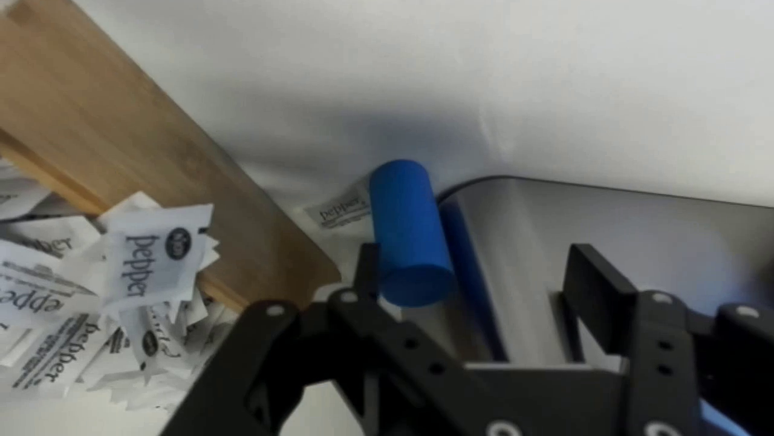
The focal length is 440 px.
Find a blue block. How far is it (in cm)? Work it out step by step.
Pixel: (407, 230)
Opposite edges: (375, 237), (442, 229)
Span in pixels = sqrt((442 - 375)^2 + (237 - 229)^2) = 67 px
Physical span: about 2.7 cm
Depth = focal length * physical span / span in pixels = 440 * 2.7 / 67 = 17.7 cm
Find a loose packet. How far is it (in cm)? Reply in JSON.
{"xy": [340, 211], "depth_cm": 22.4}
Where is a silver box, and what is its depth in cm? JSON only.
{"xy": [653, 224], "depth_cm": 21.9}
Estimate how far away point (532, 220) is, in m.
0.199
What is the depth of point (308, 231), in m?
0.231
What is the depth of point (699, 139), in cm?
21.3
